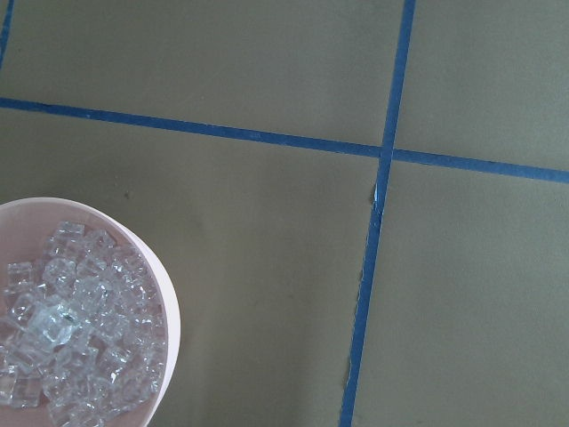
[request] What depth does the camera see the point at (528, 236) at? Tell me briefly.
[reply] Depth: 34.9 cm.
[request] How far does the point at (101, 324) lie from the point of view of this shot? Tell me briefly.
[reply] Around 33.7 cm.
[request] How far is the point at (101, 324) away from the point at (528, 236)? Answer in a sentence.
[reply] I get 36.4 cm.
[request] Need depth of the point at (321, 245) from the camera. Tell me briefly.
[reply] 36.7 cm, roughly.
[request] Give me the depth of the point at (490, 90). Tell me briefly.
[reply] About 36.4 cm from the camera.
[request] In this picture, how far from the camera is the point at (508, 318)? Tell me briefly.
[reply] Roughly 34.4 cm.
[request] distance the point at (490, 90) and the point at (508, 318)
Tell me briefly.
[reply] ~19.8 cm
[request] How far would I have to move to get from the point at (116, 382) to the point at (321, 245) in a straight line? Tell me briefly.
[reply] Around 20.4 cm, point to point.
